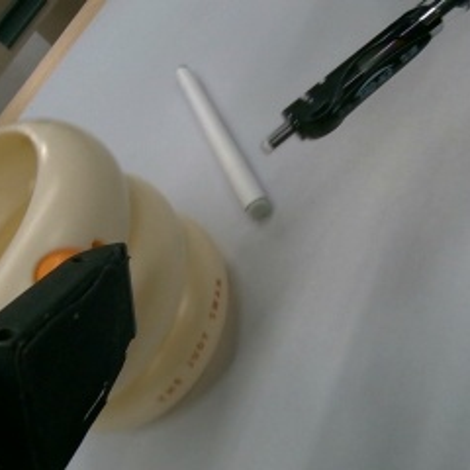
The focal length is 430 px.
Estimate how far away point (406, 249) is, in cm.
17.5
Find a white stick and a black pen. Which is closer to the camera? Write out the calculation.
White stick: at (251, 192), depth ≈ 20.9 cm
Black pen: at (320, 110), depth ≈ 13.0 cm
Compare the depths: 13.0 < 20.9
Closer: black pen
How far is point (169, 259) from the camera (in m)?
0.155
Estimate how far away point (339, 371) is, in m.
0.164
